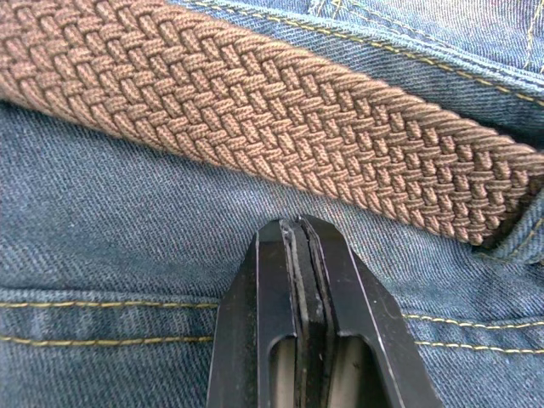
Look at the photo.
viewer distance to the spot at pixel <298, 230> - 8.1 centimetres
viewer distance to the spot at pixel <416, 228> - 9.9 centimetres
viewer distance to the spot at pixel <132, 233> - 8.5 centimetres
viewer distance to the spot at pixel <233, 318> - 6.1 centimetres
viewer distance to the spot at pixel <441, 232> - 9.6 centimetres
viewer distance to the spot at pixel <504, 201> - 9.1 centimetres
